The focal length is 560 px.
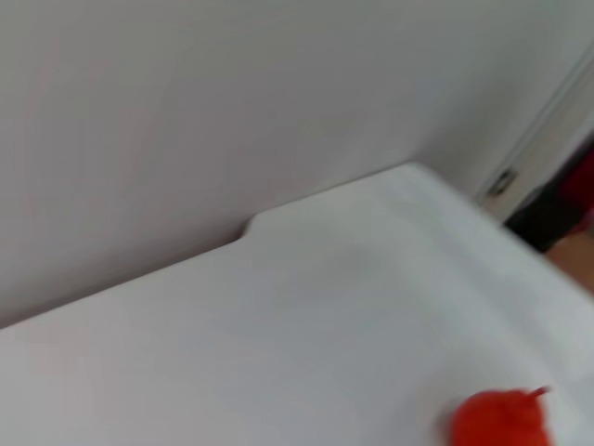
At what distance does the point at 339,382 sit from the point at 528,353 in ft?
0.882

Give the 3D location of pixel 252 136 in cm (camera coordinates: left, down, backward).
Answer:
(3.4, -8.1, -50.9)

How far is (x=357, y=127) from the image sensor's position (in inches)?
25.42

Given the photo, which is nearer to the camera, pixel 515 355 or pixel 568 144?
pixel 515 355

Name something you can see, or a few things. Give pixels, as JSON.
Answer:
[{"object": "orange", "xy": [500, 419]}]

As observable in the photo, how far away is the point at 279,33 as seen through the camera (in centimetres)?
44.4

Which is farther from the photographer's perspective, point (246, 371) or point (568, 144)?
point (568, 144)

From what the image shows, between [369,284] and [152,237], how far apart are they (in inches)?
9.39

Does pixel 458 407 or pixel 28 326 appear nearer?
pixel 28 326

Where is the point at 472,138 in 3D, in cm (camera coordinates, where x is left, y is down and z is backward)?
(-30.6, -14.5, -95.5)

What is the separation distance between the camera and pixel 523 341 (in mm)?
647

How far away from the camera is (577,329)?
71.7 centimetres

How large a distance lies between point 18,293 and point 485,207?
3.480 feet

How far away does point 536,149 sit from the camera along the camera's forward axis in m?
1.150

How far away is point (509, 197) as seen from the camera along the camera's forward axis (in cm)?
122.3

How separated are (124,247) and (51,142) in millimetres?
147

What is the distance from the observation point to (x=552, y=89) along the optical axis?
3.412 ft

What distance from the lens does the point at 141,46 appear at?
35.6cm
